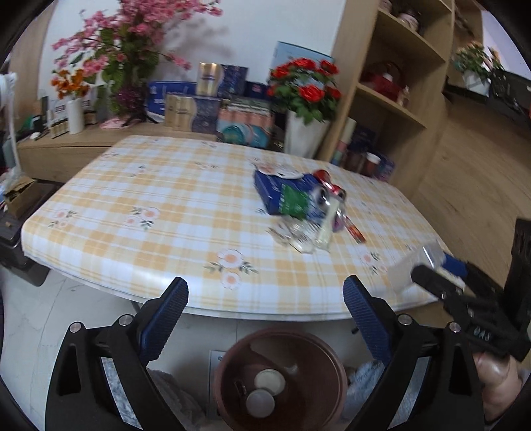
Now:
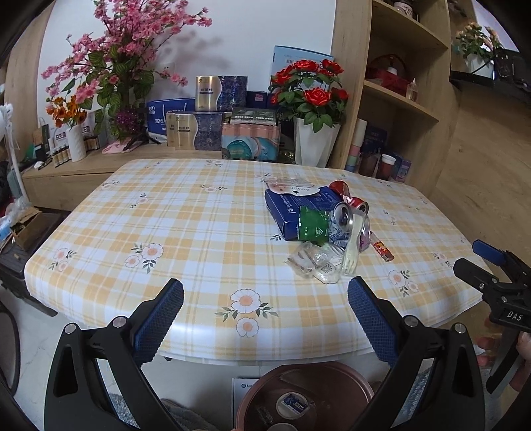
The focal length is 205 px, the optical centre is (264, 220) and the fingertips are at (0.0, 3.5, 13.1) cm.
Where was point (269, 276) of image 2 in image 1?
[252, 241]
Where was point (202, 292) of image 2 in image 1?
[193, 249]
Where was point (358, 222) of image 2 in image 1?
[334, 204]
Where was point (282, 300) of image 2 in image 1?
[262, 261]
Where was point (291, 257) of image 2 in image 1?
[272, 227]
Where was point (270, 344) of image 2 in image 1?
[250, 297]
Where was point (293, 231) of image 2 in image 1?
[276, 206]
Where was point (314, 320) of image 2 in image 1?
[289, 281]
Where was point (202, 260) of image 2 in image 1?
[194, 223]
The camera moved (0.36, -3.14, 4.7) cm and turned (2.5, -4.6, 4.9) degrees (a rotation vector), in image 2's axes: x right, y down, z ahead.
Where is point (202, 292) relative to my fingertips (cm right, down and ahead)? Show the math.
Same point in image 1: (193, 249)
Lens distortion: too large to triangulate
Estimated depth ≈ 25.0 cm
Right of the camera ≈ -8.1 cm
Down from the camera ≈ 9.6 cm
Offset = (right, down, depth) − fingertips = (-8.1, 9.6, 25.0) − (0.0, 3.5, 13.1) = (-8.1, 6.1, 11.9) cm
Between the fingers? no
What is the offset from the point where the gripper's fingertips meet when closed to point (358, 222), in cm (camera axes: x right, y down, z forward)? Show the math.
Same point in image 1: (334, 204)
Lens distortion: too large to triangulate
Estimated depth ≈ 33.4 cm
Right of the camera ≈ 16.6 cm
Down from the camera ≈ 0.5 cm
Offset = (right, down, depth) − fingertips = (16.6, 0.5, 33.4) − (0.0, 3.5, 13.1) = (16.6, -3.0, 20.3) cm
Between the fingers? no
